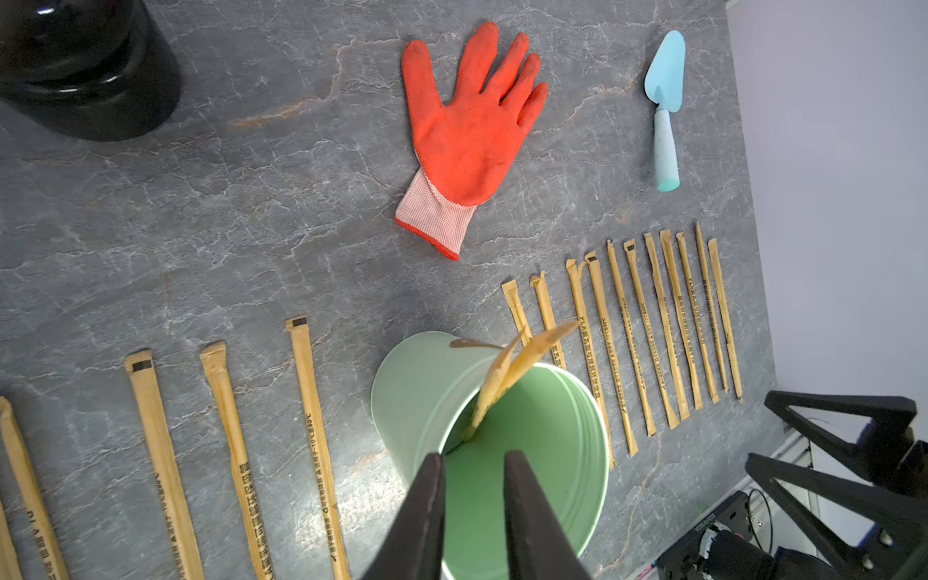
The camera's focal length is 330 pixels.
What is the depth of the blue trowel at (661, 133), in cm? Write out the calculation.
True size: about 19.5 cm
Edges: (659, 191), (666, 34)
Size in pixels = sqrt((666 - 659)^2 + (191 - 34)^2) = 157 px
Depth = focal length * true size / size in pixels = 330 * 19.5 / 157 = 41.0 cm
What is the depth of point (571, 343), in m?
0.368
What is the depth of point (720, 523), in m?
0.457
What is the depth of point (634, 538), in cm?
39.8
